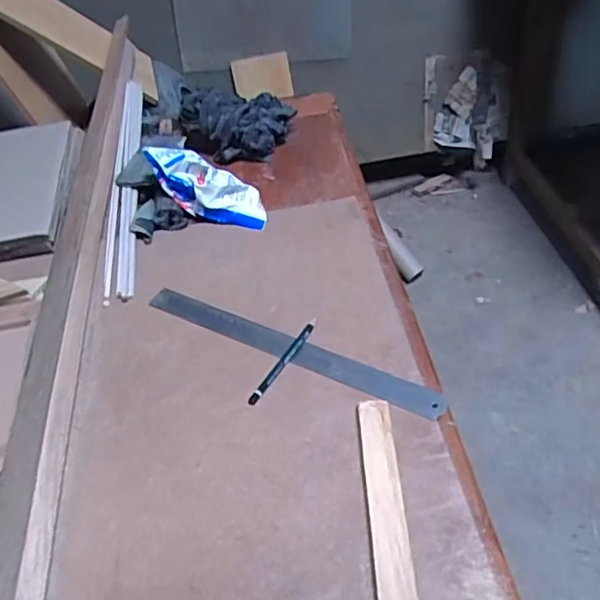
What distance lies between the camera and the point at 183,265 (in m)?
0.685

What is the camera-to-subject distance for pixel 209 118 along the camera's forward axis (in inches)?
31.61

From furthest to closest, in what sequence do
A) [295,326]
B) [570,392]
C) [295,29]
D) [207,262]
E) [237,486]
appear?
1. [295,29]
2. [570,392]
3. [207,262]
4. [295,326]
5. [237,486]

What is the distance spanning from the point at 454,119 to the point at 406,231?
0.368m

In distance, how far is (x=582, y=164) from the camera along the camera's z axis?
1682mm

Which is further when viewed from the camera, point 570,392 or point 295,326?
point 570,392

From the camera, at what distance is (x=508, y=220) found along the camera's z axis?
1833mm

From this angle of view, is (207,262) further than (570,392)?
No

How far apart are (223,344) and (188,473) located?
140mm

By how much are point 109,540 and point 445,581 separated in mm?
254

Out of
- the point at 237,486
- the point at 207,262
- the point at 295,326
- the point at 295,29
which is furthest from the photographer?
the point at 295,29

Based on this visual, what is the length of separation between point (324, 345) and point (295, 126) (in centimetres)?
42.0

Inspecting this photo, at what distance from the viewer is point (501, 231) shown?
71.11 inches

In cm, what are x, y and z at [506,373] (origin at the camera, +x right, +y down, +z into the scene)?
(50.7, 18.0, 145.2)

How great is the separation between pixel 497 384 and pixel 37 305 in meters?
1.124

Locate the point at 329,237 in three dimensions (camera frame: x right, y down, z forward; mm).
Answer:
(34, -71, 679)

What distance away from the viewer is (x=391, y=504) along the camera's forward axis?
0.446 meters

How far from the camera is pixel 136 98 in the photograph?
0.946 m

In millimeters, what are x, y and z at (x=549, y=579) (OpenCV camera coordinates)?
(469, 526, 1109)

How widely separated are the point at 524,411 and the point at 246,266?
944 mm

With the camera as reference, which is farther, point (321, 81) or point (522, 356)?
point (321, 81)

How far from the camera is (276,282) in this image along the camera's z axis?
0.641 m

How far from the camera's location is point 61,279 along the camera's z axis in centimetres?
62.2
